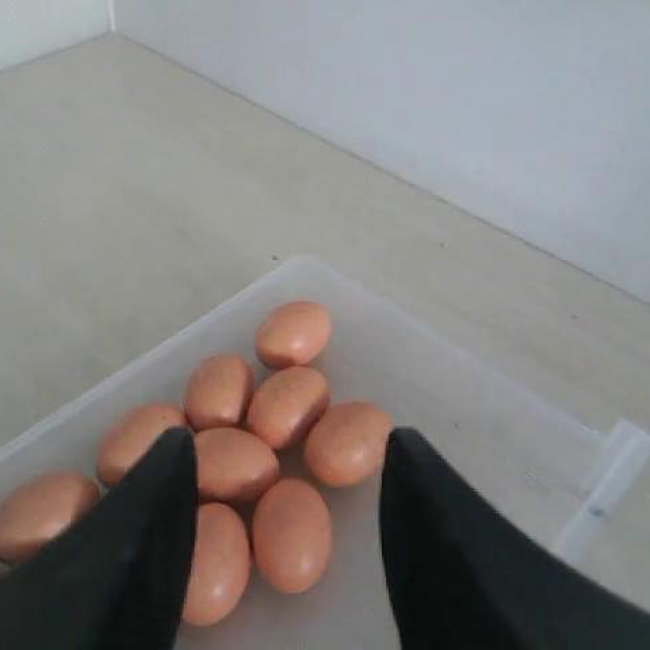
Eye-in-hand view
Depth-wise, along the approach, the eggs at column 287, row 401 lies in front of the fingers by 24.6 cm.
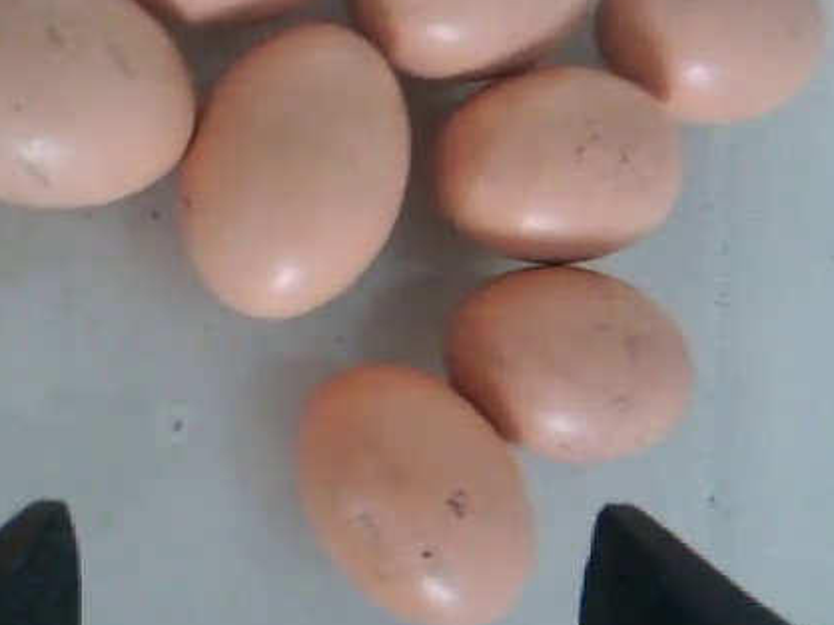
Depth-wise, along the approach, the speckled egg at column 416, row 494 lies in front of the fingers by 5.9 cm.
